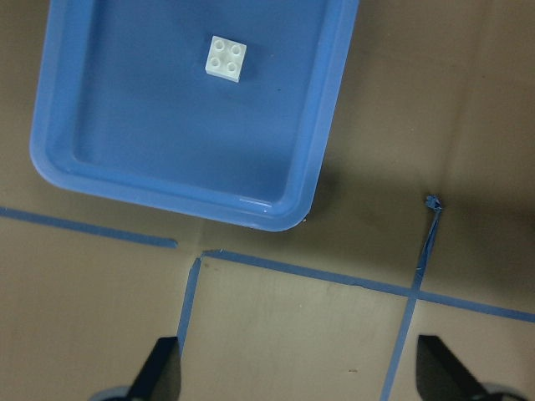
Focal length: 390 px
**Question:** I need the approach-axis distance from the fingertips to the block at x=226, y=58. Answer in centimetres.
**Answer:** About 22 centimetres, forward only.

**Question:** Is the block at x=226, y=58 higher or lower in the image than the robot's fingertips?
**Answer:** The block at x=226, y=58 is higher in the image.

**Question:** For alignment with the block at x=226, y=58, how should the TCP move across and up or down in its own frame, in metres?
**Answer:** Move the gripper 0.05 metres to the left and 0.17 metres up.

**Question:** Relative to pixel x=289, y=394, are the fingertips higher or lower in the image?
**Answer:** In the image, the fingertips appear higher than pixel x=289, y=394.

